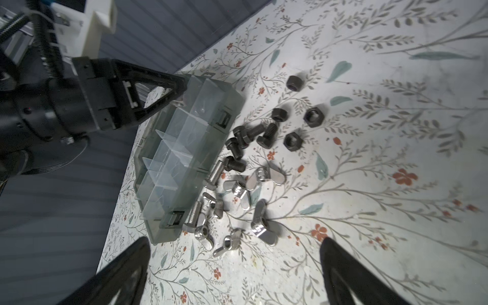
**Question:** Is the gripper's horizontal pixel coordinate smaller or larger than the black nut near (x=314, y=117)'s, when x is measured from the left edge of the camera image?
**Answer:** smaller

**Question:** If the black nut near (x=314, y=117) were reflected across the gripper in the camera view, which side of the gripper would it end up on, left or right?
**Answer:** left

